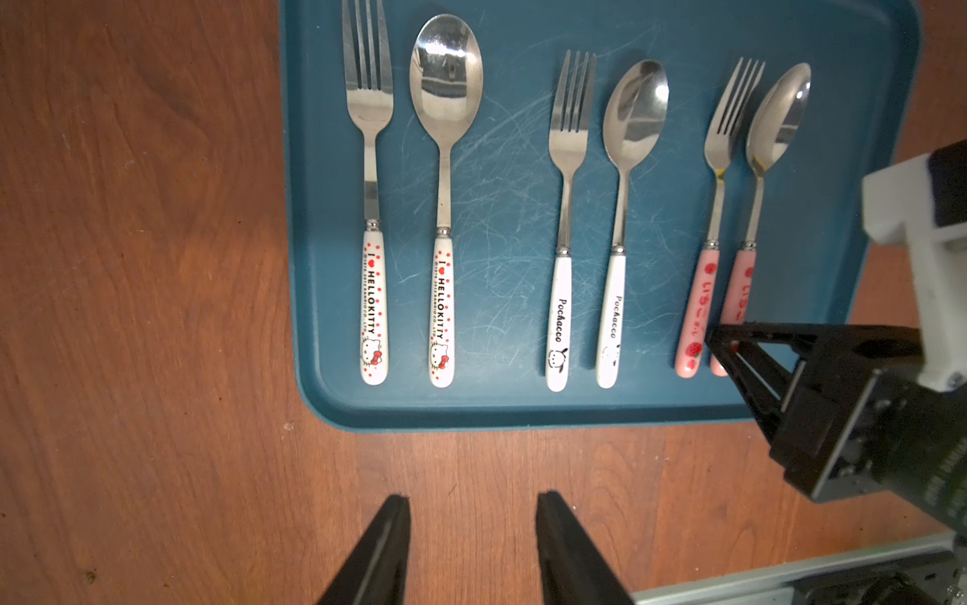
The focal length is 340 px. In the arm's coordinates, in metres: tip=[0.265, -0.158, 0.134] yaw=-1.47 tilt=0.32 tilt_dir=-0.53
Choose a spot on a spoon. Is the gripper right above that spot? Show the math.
Spoon: at (444, 64)
Spot straight below the gripper: (444, 358)
Gap right in the picture ≈ 0.004 m
Gap up in the picture ≈ 0.139 m
Picture right, in the arm's axes = (cos(yaw), sin(yaw)) = (cos(-1.47), sin(-1.47)) = (0.101, -0.995)
Picture up, in the arm's axes = (-sin(yaw), cos(yaw)) = (0.995, 0.101)
Move = gap right × picture right + gap up × picture up = 0.004 × (0.101, -0.995) + 0.139 × (0.995, 0.101) = (0.139, 0.010) m
Goal = tip + move = (0.265, -0.158) + (0.139, 0.010) = (0.404, -0.148) m
Distance to move = √(0.139² + 0.010²) = 0.139 m
Lined up (within 0.02 m)? 0.139 ≥ 0.02, so no
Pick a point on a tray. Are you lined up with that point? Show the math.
Tray: at (857, 39)
Spot straight below the gripper: (444, 358)
Gap right in the picture ≈ 0.264 m
Gap up in the picture ≈ 0.175 m
Picture right, in the arm's axes = (cos(yaw), sin(yaw)) = (cos(-1.47), sin(-1.47)) = (0.101, -0.995)
Picture up, in the arm's axes = (-sin(yaw), cos(yaw)) = (0.995, 0.101)
Move = gap right × picture right + gap up × picture up = 0.264 × (0.101, -0.995) + 0.175 × (0.995, 0.101) = (0.201, -0.245) m
Goal = tip + move = (0.265, -0.158) + (0.201, -0.245) = (0.466, -0.403) m
Distance to move = √(0.201² + (-0.245)²) = 0.317 m
Lined up (within 0.02 m)? 0.317 ≥ 0.02, so no
